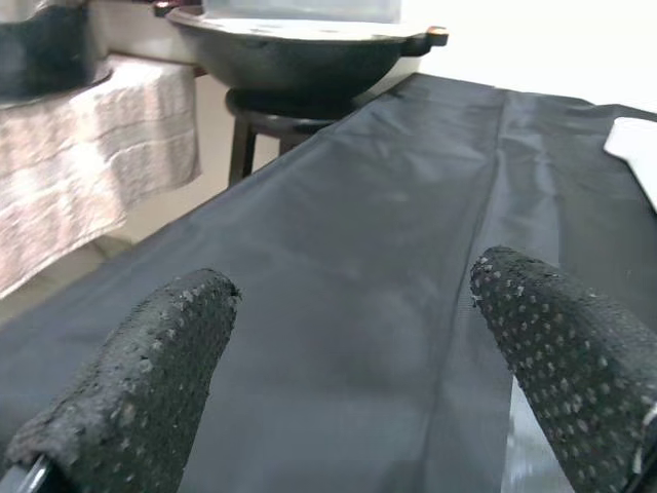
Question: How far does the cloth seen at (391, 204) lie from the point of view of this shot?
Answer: 31.9 cm

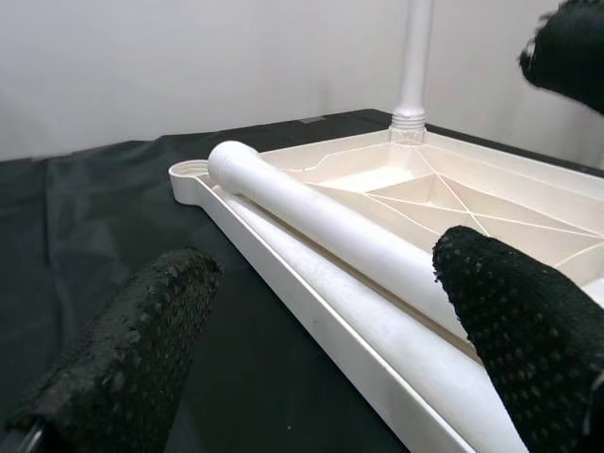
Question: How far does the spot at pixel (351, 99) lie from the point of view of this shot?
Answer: 82.6 cm

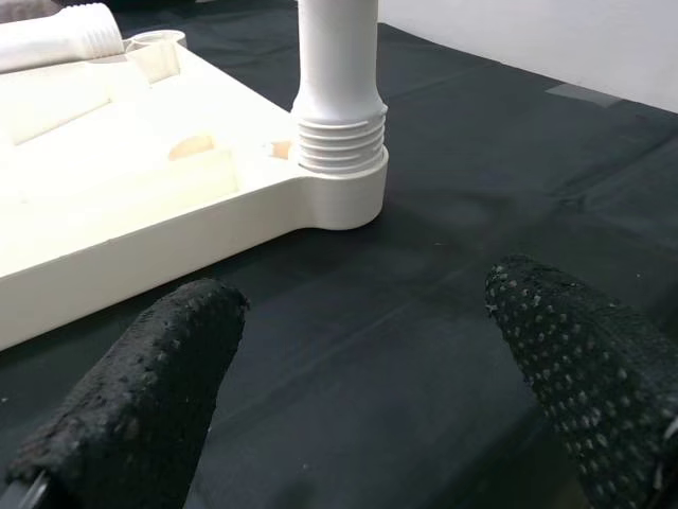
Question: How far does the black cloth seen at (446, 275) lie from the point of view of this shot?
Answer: 23.3 cm

